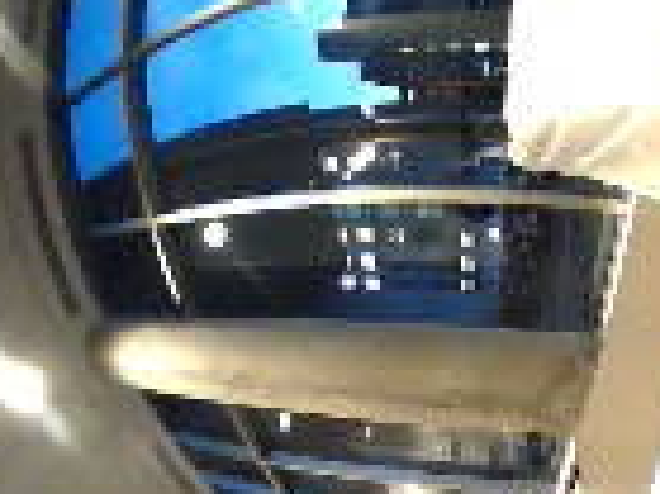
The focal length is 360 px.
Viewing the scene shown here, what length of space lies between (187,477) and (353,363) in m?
3.054

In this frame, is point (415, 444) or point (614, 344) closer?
point (614, 344)

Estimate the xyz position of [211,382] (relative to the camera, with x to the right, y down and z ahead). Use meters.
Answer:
(-0.823, 0.812, 2.369)

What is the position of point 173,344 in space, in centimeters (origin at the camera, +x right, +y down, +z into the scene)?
(-112.3, 58.9, 255.3)

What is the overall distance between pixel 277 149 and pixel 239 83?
78.4 cm

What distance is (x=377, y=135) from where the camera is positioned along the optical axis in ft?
7.967

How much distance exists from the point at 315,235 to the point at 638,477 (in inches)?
98.36

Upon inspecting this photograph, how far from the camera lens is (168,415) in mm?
4239

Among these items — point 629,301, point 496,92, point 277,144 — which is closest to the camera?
point 629,301

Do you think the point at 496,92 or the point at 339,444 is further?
the point at 339,444

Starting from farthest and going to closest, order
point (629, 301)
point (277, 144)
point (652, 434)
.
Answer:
point (277, 144) → point (629, 301) → point (652, 434)

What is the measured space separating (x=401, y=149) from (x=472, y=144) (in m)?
0.447

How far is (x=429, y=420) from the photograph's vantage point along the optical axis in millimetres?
1771

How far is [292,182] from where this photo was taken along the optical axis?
269.4cm

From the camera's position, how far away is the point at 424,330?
194.2 cm

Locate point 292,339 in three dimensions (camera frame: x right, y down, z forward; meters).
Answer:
(-0.236, 0.520, 2.165)

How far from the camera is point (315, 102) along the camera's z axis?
2.734m

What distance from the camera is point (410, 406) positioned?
1772mm

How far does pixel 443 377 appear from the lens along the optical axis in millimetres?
1687

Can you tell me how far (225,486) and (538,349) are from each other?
424.1 cm

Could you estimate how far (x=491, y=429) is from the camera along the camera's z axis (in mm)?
1631

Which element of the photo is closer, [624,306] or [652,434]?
[652,434]

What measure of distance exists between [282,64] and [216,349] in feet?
6.728
